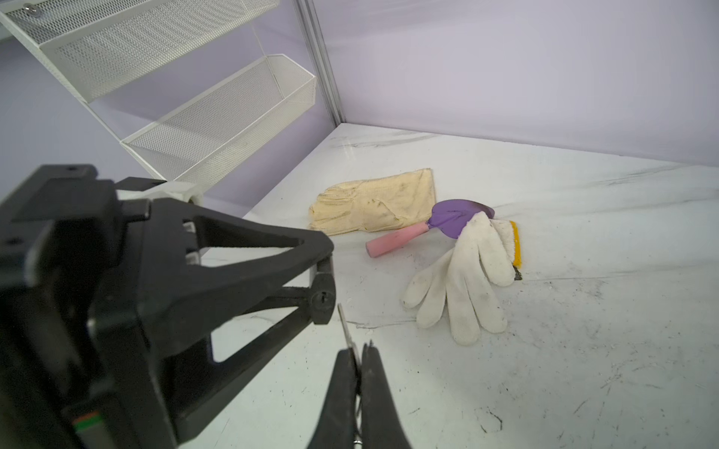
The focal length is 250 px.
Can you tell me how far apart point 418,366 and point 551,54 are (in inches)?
19.05

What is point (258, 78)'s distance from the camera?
1.794 feet

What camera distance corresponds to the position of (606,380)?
0.247 meters

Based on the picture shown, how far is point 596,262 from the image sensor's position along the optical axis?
31.8 cm

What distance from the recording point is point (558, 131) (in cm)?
46.4

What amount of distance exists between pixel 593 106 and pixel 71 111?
811mm

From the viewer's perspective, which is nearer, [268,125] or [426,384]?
[426,384]

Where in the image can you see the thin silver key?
[344,323]

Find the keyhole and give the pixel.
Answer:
(322,299)

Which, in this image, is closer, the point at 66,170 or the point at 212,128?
the point at 66,170

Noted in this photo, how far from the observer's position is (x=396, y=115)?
2.176 ft

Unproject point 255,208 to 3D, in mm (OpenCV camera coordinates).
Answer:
(-235, -19, 593)

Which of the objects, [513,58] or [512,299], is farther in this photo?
[513,58]

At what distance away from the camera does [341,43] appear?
2.061ft

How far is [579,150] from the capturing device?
0.460 m

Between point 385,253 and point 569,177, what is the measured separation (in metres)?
0.323

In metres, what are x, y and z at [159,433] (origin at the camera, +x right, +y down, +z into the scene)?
(-0.064, 0.066, 0.082)

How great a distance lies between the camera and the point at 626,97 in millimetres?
381

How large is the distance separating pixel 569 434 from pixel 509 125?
1.542 feet
